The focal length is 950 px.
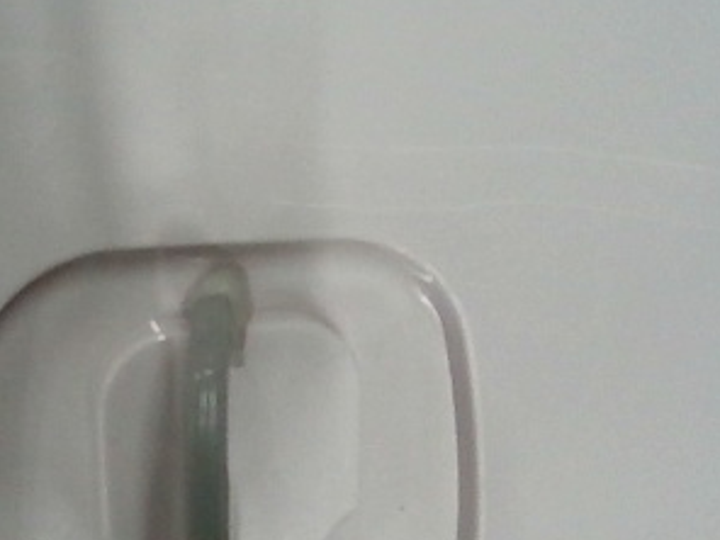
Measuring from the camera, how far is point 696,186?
21.7 centimetres

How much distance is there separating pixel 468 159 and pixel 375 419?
60 mm

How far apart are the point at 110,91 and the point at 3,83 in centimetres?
2.0

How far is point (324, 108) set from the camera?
0.194m

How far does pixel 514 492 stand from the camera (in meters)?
0.223

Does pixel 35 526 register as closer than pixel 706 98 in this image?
Yes

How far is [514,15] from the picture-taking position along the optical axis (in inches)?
7.78

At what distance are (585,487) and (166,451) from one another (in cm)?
10.1

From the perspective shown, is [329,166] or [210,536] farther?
[329,166]

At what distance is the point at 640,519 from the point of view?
0.762 ft

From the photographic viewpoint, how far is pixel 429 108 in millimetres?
200

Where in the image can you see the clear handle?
[212,443]

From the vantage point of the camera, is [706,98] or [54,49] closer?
[54,49]

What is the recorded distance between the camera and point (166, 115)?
0.602ft

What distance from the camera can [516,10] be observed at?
198mm

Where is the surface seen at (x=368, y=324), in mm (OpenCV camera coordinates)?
(1, 12, 208)

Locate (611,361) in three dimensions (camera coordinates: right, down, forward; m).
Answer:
(0.058, 0.021, 0.223)

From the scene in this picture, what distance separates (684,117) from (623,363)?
0.056 metres
